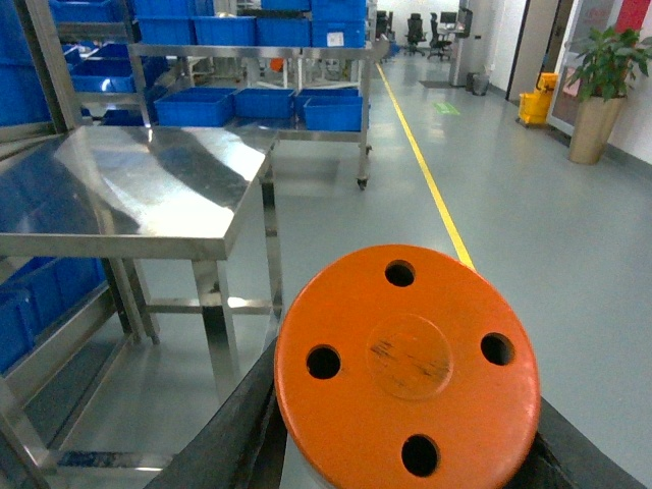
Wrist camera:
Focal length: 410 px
is pixel (402, 391) nearer to camera compared to pixel (33, 94)
yes
distance from camera to pixel (414, 321), in m?
0.069
What's the range from the camera to pixel (375, 463), in m?
0.061
In this photo, does pixel (499, 446) lie less than 0.1 m from the point the shot was taken from?
yes
What's the straight distance from pixel (402, 391) over to pixel (375, 463), in m?
0.011
